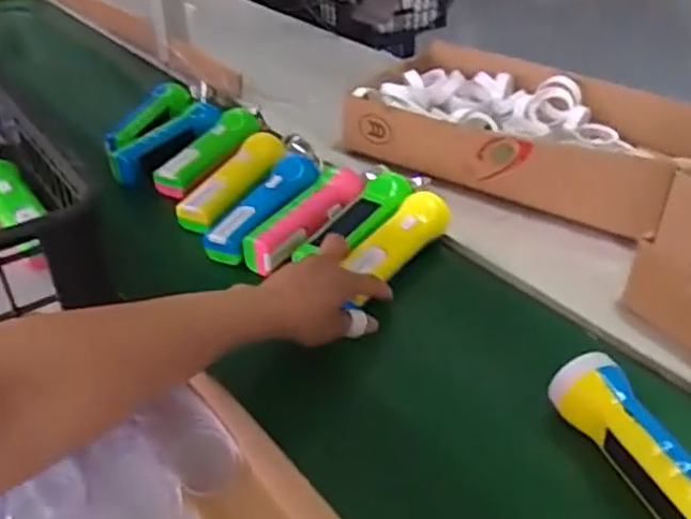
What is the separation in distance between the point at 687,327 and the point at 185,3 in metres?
1.111

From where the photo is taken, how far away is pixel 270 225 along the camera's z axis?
2.139 feet

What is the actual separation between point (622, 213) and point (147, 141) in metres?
0.520

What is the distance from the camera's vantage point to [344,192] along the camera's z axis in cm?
71.2

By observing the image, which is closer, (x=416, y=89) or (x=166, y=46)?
(x=416, y=89)

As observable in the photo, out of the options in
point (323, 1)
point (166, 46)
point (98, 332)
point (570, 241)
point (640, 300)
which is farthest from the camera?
point (323, 1)

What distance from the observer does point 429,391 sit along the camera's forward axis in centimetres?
58.3

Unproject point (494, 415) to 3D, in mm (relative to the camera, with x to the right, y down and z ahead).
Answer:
(115, 121, 541)

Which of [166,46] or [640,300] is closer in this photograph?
[640,300]

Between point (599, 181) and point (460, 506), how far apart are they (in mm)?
354

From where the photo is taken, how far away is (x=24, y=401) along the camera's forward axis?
1.097ft

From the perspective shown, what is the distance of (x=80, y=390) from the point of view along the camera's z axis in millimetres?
356

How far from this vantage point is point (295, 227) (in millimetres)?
674

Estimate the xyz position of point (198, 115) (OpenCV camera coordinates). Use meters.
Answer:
(-0.175, -0.172, 0.832)

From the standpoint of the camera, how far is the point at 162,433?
0.474 metres

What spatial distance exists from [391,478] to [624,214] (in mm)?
359

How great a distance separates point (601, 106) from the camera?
2.852ft

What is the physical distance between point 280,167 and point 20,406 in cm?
44.8

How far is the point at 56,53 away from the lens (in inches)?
51.11

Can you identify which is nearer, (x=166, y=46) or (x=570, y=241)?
(x=570, y=241)

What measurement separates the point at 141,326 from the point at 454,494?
25.6 centimetres

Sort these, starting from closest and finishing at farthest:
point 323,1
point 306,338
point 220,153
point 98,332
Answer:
point 98,332 < point 306,338 < point 220,153 < point 323,1

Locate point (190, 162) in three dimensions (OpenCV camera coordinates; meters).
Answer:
(-0.173, -0.108, 0.776)
